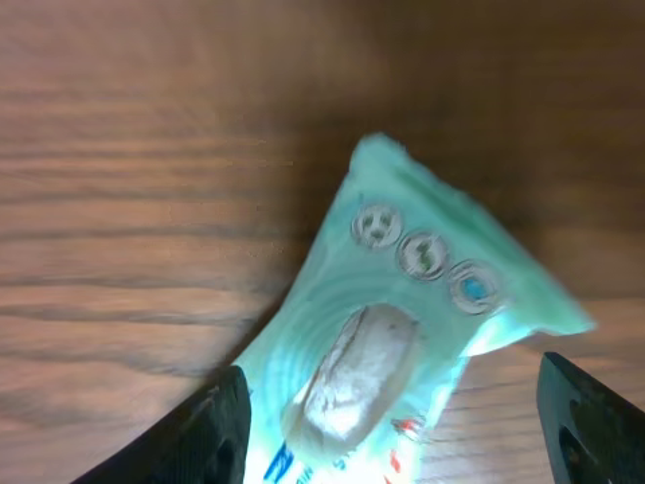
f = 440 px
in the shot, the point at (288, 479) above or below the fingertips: Below.
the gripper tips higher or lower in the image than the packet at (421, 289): Lower.
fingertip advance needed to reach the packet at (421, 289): 3.6 cm.
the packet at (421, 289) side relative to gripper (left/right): Right.
